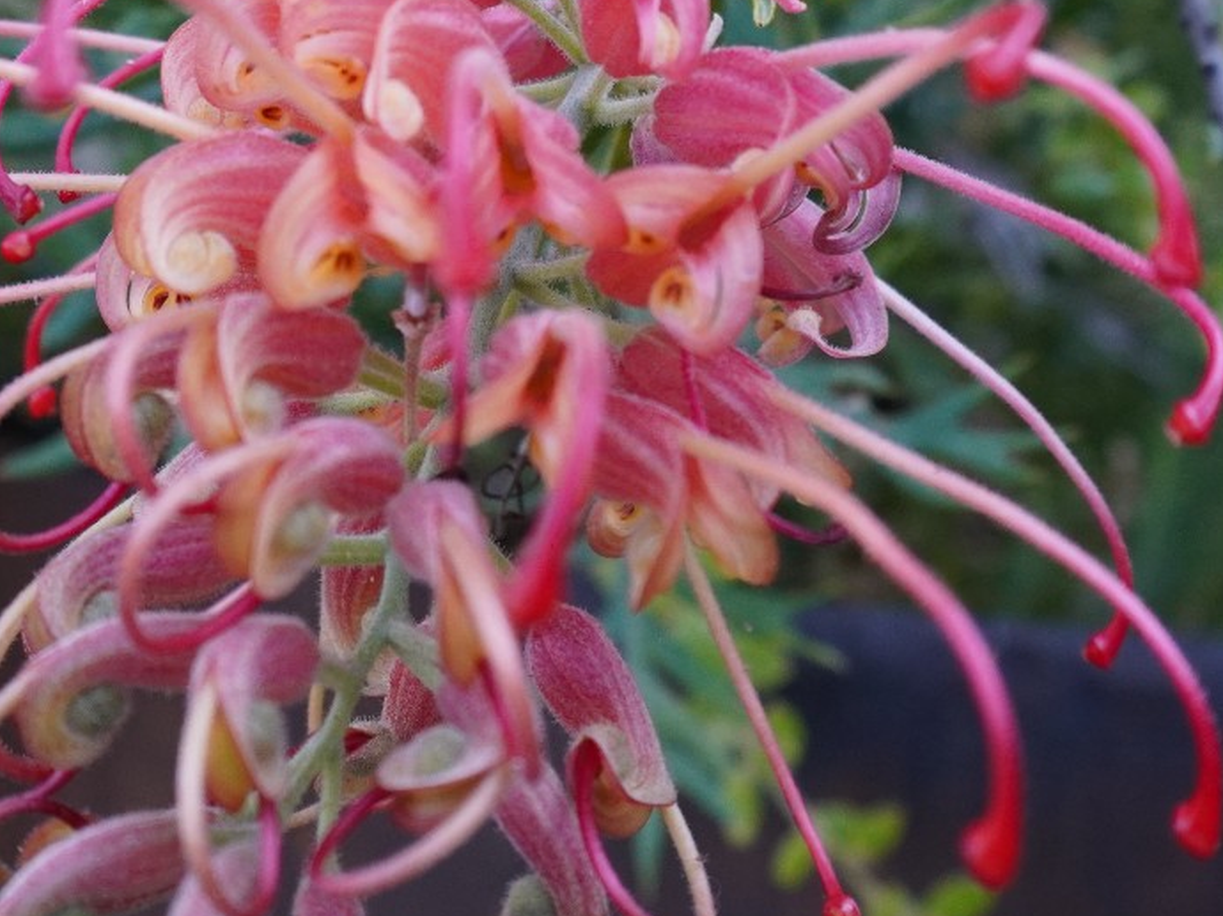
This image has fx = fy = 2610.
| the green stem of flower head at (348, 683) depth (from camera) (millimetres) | 157 |
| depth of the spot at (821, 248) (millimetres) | 164 |
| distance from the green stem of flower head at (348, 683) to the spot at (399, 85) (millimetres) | 36 |
